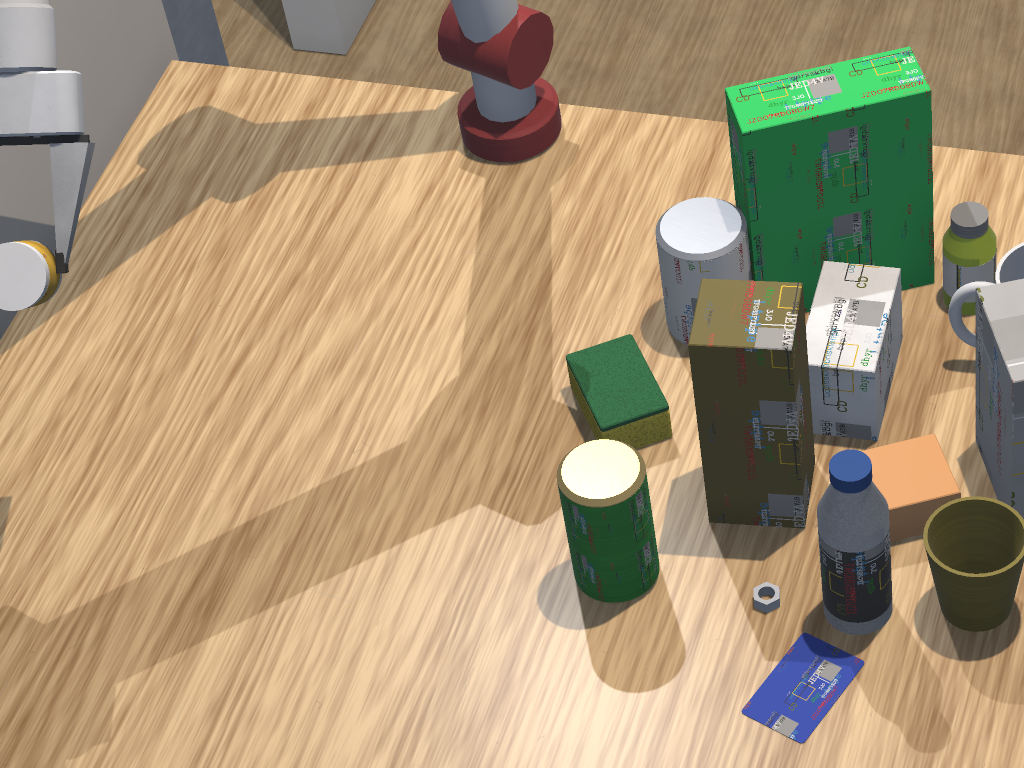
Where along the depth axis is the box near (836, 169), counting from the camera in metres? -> 2.00 m or so.
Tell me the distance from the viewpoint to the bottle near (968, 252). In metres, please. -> Close to 2.04 m.
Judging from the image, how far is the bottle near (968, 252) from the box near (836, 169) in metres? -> approx 0.13 m
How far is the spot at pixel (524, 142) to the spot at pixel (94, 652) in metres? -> The distance is about 0.62 m.
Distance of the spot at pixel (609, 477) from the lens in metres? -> Approximately 1.86 m.
